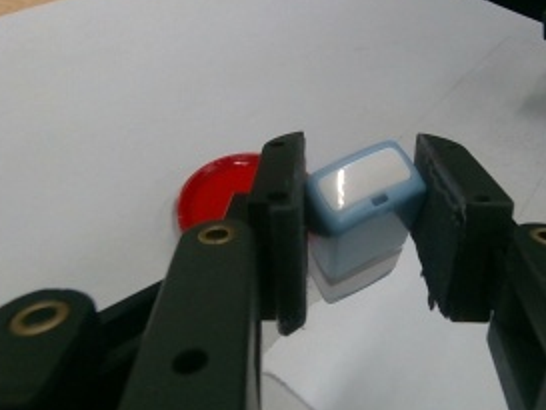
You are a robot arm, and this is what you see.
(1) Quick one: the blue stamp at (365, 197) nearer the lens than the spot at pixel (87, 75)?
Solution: Yes.
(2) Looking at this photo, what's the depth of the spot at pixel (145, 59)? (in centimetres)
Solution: 33.4 cm.
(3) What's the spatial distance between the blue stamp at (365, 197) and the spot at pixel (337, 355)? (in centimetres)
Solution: 11.7 cm.
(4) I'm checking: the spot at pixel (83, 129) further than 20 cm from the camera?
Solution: Yes.
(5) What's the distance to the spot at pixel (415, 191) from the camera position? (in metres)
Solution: 0.097 m.
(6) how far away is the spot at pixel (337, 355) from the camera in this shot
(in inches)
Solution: 7.5 in.
